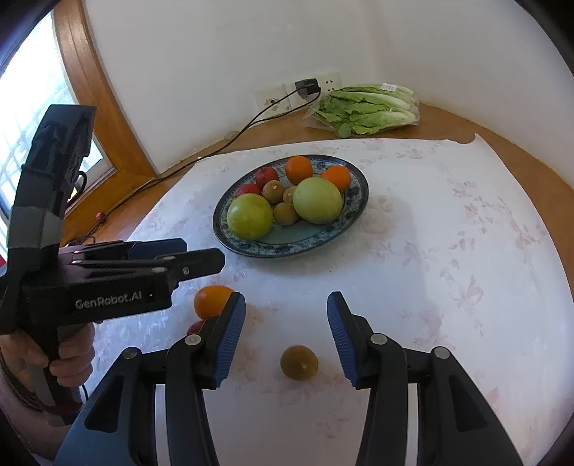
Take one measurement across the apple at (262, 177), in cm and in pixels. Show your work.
True size: about 2.8 cm
Opposite edges: (255, 182), (276, 171)
Apparent size = sqrt((276 - 255)^2 + (182 - 171)^2) = 24 px
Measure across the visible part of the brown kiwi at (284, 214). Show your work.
True size: about 2.4 cm
Opposite edges: (278, 203), (290, 225)
Apparent size = sqrt((290 - 278)^2 + (225 - 203)^2) = 25 px
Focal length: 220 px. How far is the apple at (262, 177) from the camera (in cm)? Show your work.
Depth = focal length * true size / apparent size = 220 * 2.8 / 24 = 25.7 cm
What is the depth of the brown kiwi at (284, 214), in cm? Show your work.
Depth = focal length * true size / apparent size = 220 * 2.4 / 25 = 21.1 cm
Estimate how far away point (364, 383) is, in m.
0.062
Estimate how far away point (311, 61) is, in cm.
48.0
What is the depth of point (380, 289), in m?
0.158
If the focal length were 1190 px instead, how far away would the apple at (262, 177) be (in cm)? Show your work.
Depth = focal length * true size / apparent size = 1190 * 2.8 / 24 = 138.8 cm
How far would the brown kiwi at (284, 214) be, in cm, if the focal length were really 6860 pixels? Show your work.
Depth = focal length * true size / apparent size = 6860 * 2.4 / 25 = 658.6 cm
